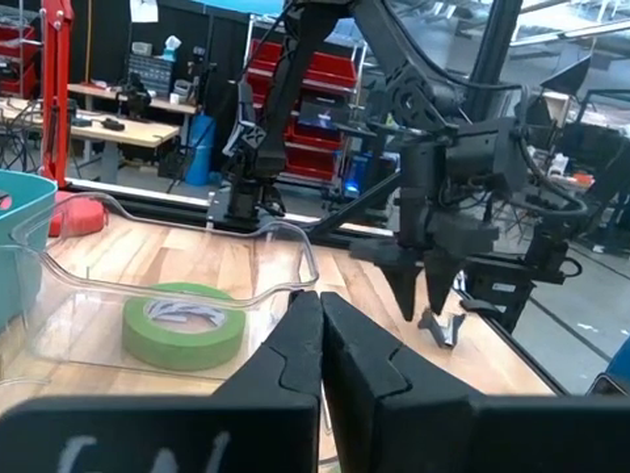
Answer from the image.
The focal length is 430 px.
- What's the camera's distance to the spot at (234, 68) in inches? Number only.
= 174.3
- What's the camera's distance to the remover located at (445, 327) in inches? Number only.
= 20.8
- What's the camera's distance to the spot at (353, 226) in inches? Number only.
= 33.1
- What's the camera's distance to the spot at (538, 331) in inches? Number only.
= 106.5
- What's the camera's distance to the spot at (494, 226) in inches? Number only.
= 18.0
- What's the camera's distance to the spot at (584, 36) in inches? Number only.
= 185.2
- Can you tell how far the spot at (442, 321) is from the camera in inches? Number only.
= 23.0
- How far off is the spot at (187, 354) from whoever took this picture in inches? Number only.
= 14.2
